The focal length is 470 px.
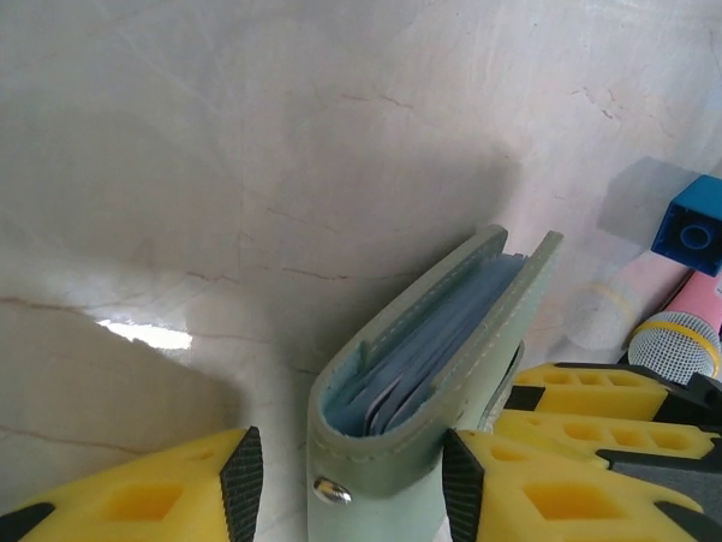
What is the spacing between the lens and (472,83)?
0.10m

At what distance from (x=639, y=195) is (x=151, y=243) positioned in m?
0.20

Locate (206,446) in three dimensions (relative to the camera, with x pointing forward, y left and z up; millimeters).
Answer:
(79, 26, -30)

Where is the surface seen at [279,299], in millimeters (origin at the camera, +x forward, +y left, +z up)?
(86, 15, -5)

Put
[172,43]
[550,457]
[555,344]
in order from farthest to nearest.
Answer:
[555,344]
[550,457]
[172,43]

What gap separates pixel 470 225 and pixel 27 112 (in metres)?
0.10

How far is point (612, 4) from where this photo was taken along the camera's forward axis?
0.379 ft

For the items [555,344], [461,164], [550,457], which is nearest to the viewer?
[550,457]

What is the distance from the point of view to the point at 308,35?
66mm

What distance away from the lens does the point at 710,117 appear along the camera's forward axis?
0.22m

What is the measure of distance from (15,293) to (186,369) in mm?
30

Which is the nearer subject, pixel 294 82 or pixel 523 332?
pixel 294 82

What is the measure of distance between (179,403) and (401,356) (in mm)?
44

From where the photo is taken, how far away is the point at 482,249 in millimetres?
118

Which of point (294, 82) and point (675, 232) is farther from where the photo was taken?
point (675, 232)

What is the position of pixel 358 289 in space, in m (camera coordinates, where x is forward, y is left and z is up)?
(0.101, 0.001, -0.004)

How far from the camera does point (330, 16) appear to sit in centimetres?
6.7

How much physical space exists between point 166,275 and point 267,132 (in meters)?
0.03

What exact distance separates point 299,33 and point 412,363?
0.06 meters

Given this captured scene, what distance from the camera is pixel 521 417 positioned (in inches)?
5.95

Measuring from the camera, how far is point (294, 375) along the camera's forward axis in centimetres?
10.0

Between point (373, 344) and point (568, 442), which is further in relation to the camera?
point (568, 442)

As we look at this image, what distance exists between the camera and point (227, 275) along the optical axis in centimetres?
7.6
